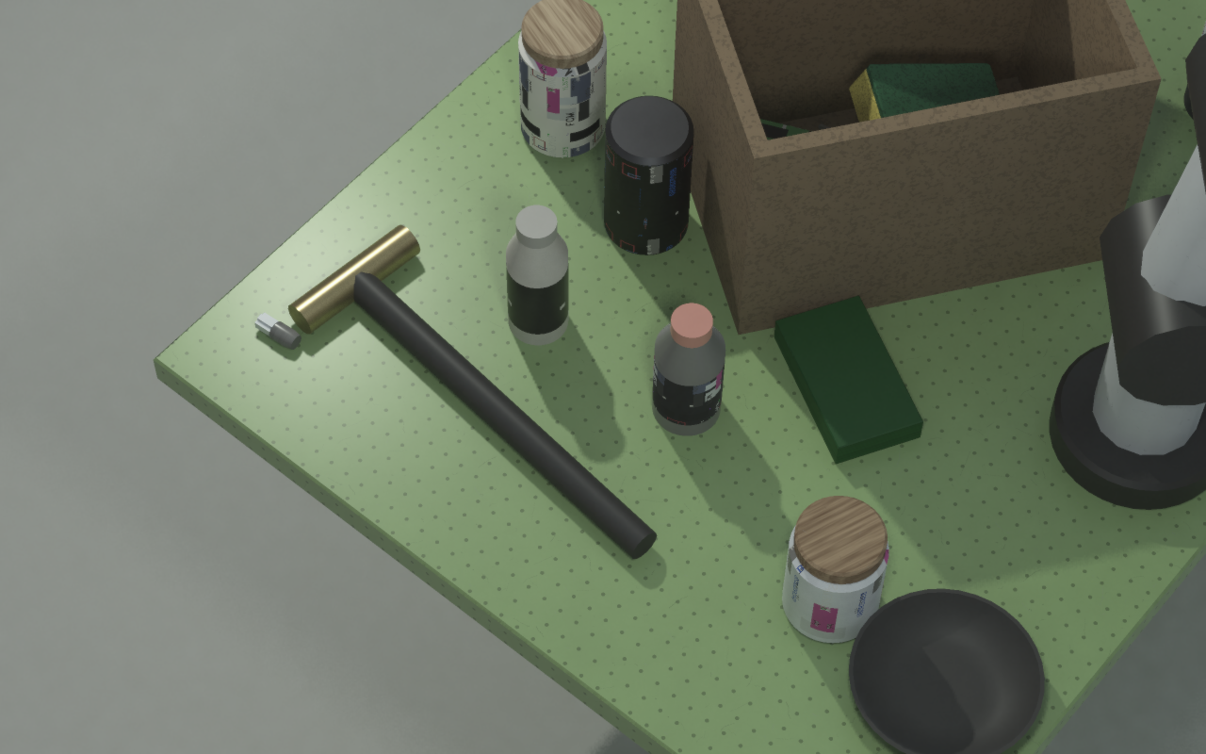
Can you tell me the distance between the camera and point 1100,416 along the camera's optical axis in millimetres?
2008

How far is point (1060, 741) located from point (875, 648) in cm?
71.4

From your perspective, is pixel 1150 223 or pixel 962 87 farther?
pixel 962 87

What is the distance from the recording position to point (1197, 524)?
6.601ft

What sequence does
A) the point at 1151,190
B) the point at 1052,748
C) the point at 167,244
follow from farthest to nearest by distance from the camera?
the point at 167,244 > the point at 1052,748 > the point at 1151,190

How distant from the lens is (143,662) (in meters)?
2.631

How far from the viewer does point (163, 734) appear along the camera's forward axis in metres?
2.590

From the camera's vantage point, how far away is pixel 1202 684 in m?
2.628

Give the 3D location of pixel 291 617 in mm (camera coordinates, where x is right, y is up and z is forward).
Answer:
(-300, -232, 2658)

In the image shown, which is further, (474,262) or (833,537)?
(474,262)

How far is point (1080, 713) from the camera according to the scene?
8.567ft

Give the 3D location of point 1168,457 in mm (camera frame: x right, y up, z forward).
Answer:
(411, -58, 2002)

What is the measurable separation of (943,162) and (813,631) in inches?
13.70

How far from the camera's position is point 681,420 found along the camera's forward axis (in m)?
2.032

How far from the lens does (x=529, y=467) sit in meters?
2.033

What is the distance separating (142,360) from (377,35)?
1.589 ft

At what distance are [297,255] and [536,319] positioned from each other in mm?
207
